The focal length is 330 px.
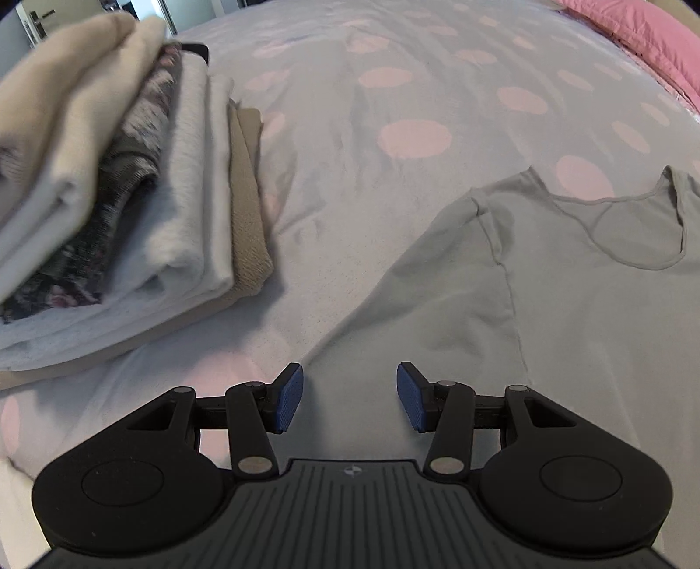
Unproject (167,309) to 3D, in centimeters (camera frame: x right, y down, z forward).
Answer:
(-10.2, 0.9, 16.0)

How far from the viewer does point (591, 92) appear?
0.322 m

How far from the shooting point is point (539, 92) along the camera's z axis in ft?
1.037

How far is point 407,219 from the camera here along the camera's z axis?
231mm

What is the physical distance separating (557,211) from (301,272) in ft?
0.686

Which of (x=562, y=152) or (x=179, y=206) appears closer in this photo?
(x=179, y=206)

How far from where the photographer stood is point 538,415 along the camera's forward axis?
80mm

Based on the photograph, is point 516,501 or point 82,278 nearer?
point 516,501

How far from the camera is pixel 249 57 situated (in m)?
0.448

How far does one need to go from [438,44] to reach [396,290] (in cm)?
45.4

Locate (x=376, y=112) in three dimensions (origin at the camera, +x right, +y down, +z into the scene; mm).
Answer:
(25, -189, 304)

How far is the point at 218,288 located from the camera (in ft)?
0.536

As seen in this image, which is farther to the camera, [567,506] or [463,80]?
[463,80]

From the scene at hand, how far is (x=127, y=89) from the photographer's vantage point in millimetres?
122

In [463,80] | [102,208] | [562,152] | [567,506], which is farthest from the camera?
[463,80]

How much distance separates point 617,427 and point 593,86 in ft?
1.671

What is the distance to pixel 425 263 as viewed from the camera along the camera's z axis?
204 millimetres

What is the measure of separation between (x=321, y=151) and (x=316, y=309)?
0.520ft

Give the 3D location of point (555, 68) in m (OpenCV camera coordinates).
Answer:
(0.331, -0.365, 0.356)

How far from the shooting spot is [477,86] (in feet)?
1.056

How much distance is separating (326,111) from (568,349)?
0.318 metres

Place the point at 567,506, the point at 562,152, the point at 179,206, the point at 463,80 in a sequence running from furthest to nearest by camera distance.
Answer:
1. the point at 463,80
2. the point at 562,152
3. the point at 179,206
4. the point at 567,506
